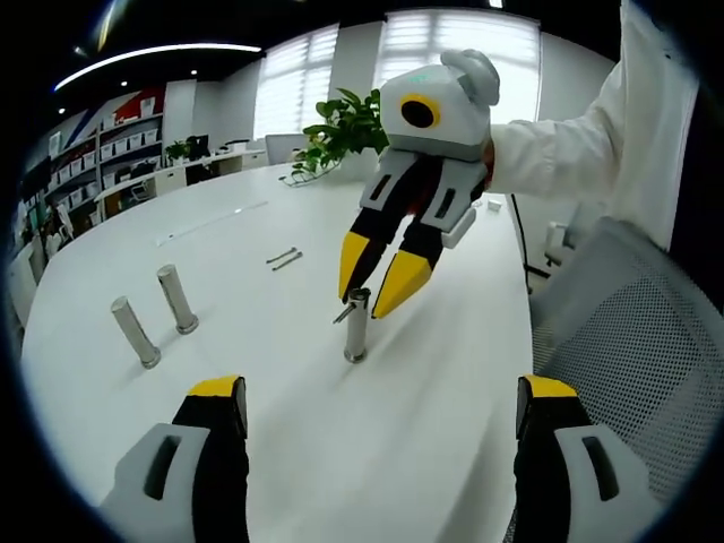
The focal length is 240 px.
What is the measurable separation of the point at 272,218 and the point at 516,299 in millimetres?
446

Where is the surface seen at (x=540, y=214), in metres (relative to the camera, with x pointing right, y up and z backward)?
(1.573, 0.592, -1.858)

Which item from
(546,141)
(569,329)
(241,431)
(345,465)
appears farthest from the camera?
(569,329)

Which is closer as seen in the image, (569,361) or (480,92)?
(480,92)

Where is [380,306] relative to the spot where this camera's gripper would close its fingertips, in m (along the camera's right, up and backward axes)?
(-0.001, 0.039, -0.036)

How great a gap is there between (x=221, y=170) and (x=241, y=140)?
2.032 ft

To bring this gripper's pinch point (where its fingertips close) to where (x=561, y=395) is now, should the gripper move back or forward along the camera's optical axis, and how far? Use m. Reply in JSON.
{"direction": "back", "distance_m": 0.047}

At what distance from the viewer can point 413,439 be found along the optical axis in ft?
0.431

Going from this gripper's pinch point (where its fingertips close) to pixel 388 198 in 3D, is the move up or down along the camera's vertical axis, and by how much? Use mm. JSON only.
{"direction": "up", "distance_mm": 116}

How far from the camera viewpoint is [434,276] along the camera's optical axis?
312 mm

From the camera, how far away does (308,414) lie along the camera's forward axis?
13.9 centimetres

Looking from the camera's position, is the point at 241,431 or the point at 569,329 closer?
the point at 241,431

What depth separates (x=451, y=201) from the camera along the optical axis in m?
0.152

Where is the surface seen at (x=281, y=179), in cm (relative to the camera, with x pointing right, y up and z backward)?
(-29.4, 29.7, -65.0)

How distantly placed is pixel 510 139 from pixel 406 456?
27.5 cm

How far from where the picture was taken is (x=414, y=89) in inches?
4.46

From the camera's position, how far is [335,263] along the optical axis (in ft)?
1.021

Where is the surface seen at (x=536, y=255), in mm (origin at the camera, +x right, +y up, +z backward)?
(1613, 210, -2018)

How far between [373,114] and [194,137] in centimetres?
344.9

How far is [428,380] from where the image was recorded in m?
0.175

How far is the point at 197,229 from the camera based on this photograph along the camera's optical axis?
369 millimetres

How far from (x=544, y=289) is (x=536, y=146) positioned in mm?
195

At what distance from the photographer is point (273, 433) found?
0.121 m

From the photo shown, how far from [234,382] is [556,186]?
0.309 m

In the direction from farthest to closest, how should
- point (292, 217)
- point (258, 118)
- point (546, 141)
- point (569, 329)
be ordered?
1. point (258, 118)
2. point (292, 217)
3. point (569, 329)
4. point (546, 141)

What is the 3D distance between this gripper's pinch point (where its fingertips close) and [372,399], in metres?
0.052

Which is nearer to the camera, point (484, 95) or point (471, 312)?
point (484, 95)
